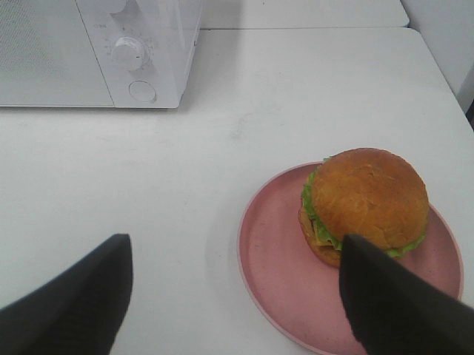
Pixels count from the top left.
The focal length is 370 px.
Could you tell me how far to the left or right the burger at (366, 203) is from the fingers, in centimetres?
11.0 cm right, roughly.
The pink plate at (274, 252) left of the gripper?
no
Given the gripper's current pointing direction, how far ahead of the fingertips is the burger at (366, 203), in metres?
0.169 m more.
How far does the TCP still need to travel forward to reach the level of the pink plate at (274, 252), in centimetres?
Looks like 21.7 cm.
